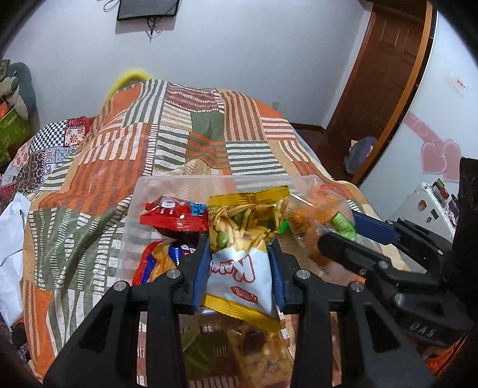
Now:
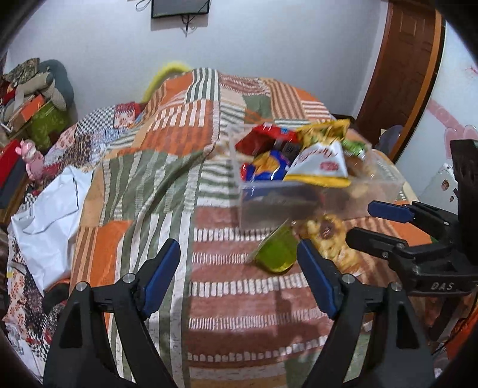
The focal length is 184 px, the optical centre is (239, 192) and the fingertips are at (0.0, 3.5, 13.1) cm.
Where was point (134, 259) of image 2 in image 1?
[63, 333]
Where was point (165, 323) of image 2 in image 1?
out of view
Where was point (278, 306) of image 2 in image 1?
out of view
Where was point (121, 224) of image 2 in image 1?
[45, 295]
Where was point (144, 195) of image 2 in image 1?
[58, 267]
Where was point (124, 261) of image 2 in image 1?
[56, 333]
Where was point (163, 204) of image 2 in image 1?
[76, 280]
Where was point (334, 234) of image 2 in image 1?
[264, 347]
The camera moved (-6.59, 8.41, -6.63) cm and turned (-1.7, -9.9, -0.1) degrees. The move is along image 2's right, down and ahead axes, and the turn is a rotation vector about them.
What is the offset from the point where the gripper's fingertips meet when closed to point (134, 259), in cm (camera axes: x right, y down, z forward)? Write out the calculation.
Same point in image 1: (63, 333)
Lens distortion: too large to triangulate
Estimated depth ≈ 18.9 cm
Right of the camera ≈ -12.9 cm
Down from the camera ≈ 8.3 cm
Offset = (right, down, depth) - fingertips = (-12.9, 8.3, 18.9) - (0.0, 3.5, 13.1) = (-12.9, 4.8, 5.8) cm
Between the fingers? no
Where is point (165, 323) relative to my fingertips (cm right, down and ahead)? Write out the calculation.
Same point in image 1: out of view, so can't triangulate
Estimated depth ≈ 13.4 cm
Right of the camera ≈ -7.1 cm
Down from the camera ≈ 12.7 cm
Offset = (right, down, depth) - fingertips = (-7.1, 12.7, 13.4) - (0.0, 3.5, 13.1) = (-7.1, 9.2, 0.3) cm
Between the fingers? no
